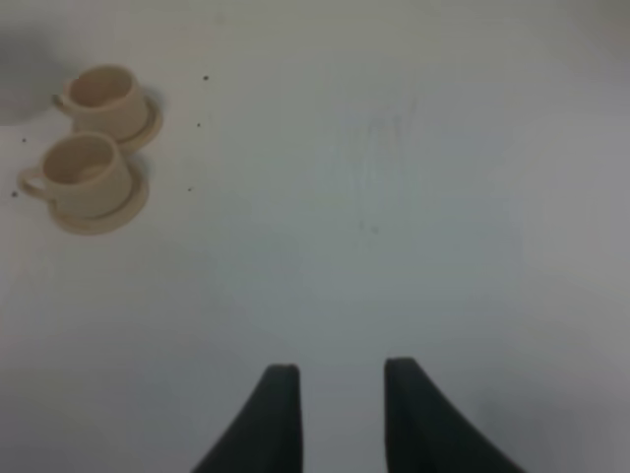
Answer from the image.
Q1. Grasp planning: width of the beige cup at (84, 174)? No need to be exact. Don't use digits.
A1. six centimetres

